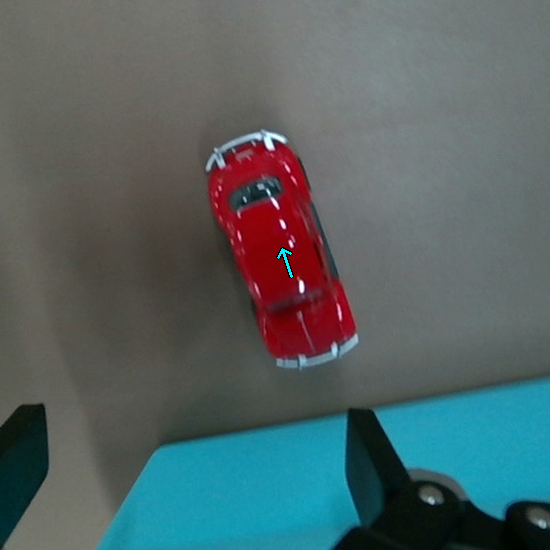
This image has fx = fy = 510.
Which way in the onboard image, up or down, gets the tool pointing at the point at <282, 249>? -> Up.
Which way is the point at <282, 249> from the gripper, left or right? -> Right.
